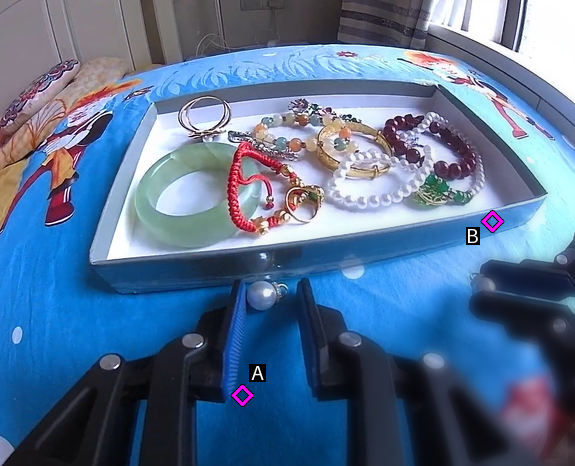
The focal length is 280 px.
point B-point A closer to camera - point A
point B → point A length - 166 millimeters
